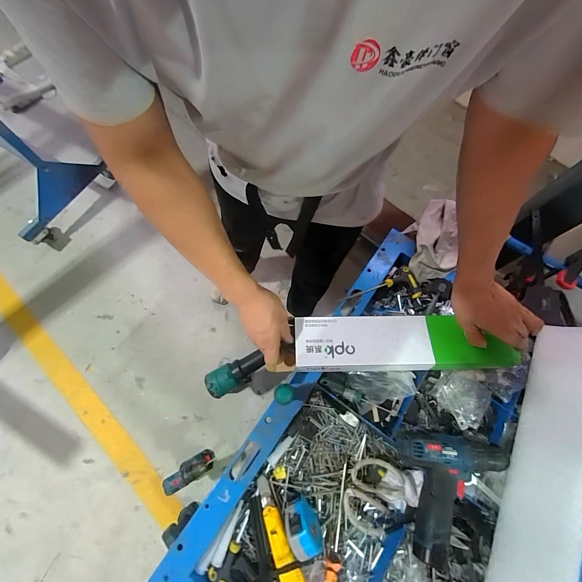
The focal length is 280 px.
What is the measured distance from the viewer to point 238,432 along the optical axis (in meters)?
1.153

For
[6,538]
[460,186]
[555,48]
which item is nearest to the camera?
[555,48]

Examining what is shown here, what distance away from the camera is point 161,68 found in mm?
248

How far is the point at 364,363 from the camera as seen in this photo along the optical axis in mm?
494

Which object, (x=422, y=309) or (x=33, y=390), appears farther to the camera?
(x=33, y=390)

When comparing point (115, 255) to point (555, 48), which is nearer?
point (555, 48)

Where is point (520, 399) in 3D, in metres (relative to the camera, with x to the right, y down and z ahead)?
(0.430, 0.203, 0.519)

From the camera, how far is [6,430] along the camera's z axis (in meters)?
1.134

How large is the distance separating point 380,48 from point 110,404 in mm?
1468

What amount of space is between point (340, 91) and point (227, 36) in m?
0.101

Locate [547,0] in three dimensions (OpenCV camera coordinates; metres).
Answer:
(0.176, -0.199, 0.190)

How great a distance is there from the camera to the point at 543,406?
46.4 centimetres

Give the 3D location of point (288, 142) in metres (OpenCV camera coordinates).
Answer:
(-0.003, -0.169, 0.315)

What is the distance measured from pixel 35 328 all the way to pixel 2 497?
26.60 inches

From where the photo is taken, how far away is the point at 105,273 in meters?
1.421

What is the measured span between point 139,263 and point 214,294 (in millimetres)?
461

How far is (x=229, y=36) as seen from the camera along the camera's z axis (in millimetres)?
196

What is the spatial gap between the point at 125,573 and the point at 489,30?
1635 millimetres

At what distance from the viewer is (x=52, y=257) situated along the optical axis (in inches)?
55.84

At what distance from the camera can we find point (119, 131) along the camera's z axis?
11.78 inches

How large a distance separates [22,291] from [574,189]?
7.022ft

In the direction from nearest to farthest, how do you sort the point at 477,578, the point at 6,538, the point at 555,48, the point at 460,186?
the point at 555,48 → the point at 460,186 → the point at 477,578 → the point at 6,538

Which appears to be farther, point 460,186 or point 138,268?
point 138,268
